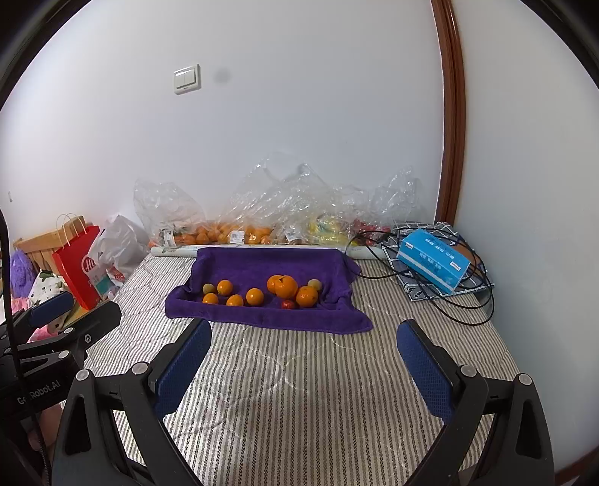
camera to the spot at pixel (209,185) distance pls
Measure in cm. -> 67.8
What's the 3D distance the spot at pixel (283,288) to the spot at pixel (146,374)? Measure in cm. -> 35.8
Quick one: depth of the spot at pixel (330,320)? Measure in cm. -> 37.2
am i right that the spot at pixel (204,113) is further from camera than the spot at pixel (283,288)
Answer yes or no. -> Yes.
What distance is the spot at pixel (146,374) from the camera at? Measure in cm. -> 6.2
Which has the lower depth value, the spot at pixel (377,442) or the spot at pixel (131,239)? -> spot at pixel (377,442)
